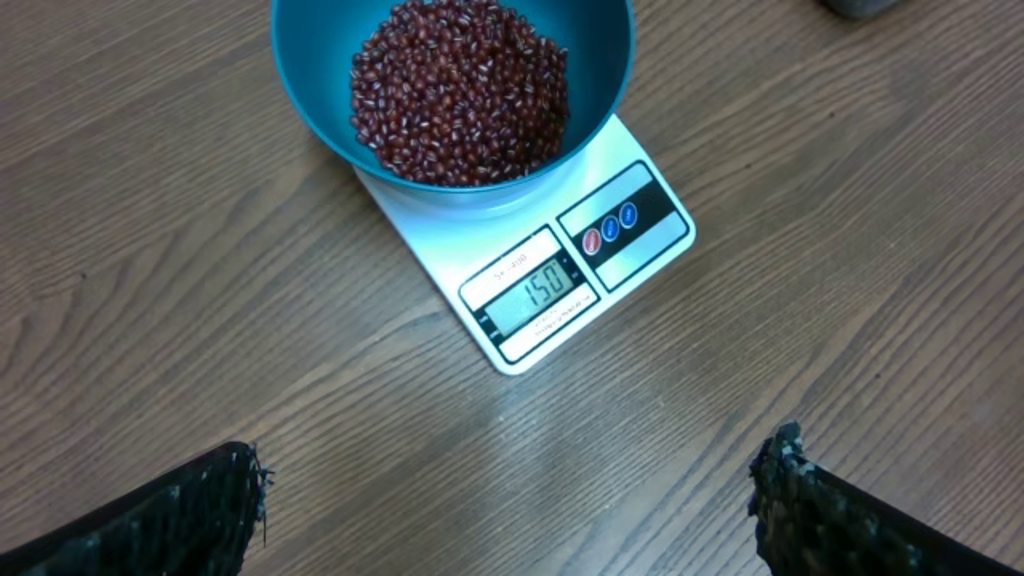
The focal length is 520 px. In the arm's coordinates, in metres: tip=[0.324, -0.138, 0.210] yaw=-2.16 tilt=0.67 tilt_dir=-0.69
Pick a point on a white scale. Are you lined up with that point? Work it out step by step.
White scale: at (551, 280)
Going straight down, the gripper lands at: (484, 422)
Offset right in the image ≈ 0.038 m
Offset up in the image ≈ 0.082 m
Image right, in the arm's axes = (cos(yaw), sin(yaw)) = (cos(-2.16), sin(-2.16)) = (-0.556, -0.831)
Image up, in the arm's axes = (-sin(yaw), cos(yaw)) = (0.831, -0.556)
Move = offset right × image right + offset up × image up = 0.038 × (-0.556, -0.831) + 0.082 × (0.831, -0.556) = (0.047, -0.077) m
Goal = tip + move = (0.324, -0.138) + (0.047, -0.077) = (0.371, -0.215) m
Length of the move = √(0.047² + (-0.077)²) = 0.090 m
Lined up (within 0.02 m)? 0.090 ≥ 0.02, so no
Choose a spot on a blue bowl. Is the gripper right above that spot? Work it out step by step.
Blue bowl: at (452, 96)
Going straight down, the gripper lands at: (484, 422)
Offset right in the image ≈ -0.021 m
Offset up in the image ≈ 0.171 m
Image right, in the arm's axes = (cos(yaw), sin(yaw)) = (cos(-2.16), sin(-2.16)) = (-0.556, -0.831)
Image up, in the arm's axes = (-sin(yaw), cos(yaw)) = (0.831, -0.556)
Move = offset right × image right + offset up × image up = -0.021 × (-0.556, -0.831) + 0.171 × (0.831, -0.556) = (0.154, -0.078) m
Goal = tip + move = (0.324, -0.138) + (0.154, -0.078) = (0.478, -0.216) m
Length of the move = √(0.154² + (-0.078)²) = 0.173 m
Lined up (within 0.02 m)? 0.173 ≥ 0.02, so no
